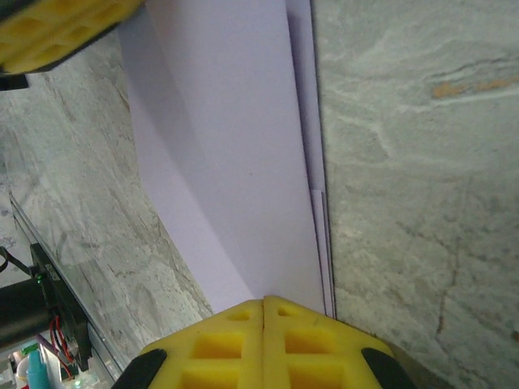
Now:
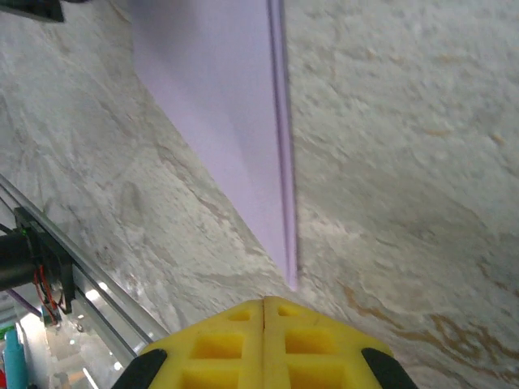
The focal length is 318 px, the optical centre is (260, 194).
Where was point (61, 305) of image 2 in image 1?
[77, 361]
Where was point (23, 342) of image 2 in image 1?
[45, 361]
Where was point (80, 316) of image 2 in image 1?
[97, 375]
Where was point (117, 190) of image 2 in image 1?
[129, 281]
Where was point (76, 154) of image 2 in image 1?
[86, 223]
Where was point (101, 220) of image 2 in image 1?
[114, 300]
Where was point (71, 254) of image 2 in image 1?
[86, 312]
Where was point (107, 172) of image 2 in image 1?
[118, 258]
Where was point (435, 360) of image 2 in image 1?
out of view
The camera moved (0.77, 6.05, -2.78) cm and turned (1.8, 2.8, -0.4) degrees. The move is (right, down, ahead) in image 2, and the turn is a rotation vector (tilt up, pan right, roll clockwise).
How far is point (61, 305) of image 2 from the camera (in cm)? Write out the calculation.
In image 1: (77, 361)
Lens distortion: small
Corrected for the turn = (77, 361) rotated by (-1.8, -2.8, 0.4) degrees = (51, 378)
Shift in y = 378 - 305 = 73 px
Pixels from centre = 378 - 194 = 184 px
Depth = (focal length * move down - pixels from centre * move ahead) / shift = (318 * 6.05 - 184 * (-2.78)) / 73 = (1923.9 - (-511.52)) / 73 = 2435.42 / 73 = 33.4 cm
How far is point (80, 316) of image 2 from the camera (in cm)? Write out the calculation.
In image 1: (97, 375)
Lens distortion: small
Corrected for the turn = (97, 375) rotated by (-1.8, -2.8, 0.4) degrees = (72, 392)
Shift in y = 392 - 316 = 76 px
Pixels from centre = 392 - 194 = 198 px
Depth = (focal length * move down - pixels from centre * move ahead) / shift = (318 * 6.05 - 198 * (-2.78)) / 76 = (1923.9 - (-550.44)) / 76 = 2474.34 / 76 = 32.6 cm
